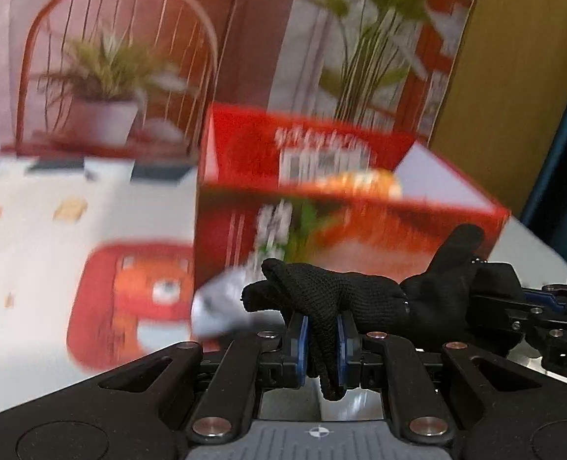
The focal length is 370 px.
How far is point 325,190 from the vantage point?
0.892ft

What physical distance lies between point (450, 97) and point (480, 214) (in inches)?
21.21

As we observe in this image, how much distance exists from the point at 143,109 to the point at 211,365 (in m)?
0.652

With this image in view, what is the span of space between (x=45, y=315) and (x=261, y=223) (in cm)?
20.6

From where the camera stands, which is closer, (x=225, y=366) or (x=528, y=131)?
(x=225, y=366)

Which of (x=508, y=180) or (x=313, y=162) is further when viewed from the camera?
(x=508, y=180)

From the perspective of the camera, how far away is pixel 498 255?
49.5 centimetres

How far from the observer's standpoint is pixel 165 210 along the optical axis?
0.445 metres

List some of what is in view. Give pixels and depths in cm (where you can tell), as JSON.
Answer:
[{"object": "centre-frame strawberry box", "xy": [327, 214], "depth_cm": 28.3}, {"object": "black glove", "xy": [351, 293]}]

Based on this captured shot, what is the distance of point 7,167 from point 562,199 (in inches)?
42.90

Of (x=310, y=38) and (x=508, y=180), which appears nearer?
(x=310, y=38)

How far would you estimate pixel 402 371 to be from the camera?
0.253ft

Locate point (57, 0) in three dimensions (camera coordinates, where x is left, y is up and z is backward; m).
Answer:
(0.423, 0.408, -0.471)

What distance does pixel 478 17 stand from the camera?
0.615 m

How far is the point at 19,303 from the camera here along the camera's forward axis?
263 millimetres

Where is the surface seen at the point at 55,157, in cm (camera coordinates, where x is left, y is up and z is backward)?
(46.8, 14.5, -63.4)

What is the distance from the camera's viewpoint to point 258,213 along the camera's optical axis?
27.3 cm

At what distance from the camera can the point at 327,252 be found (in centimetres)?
30.1
